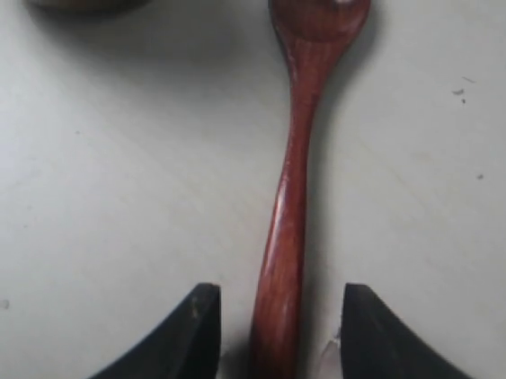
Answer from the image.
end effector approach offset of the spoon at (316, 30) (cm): 8
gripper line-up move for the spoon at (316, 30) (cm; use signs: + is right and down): +1, -7
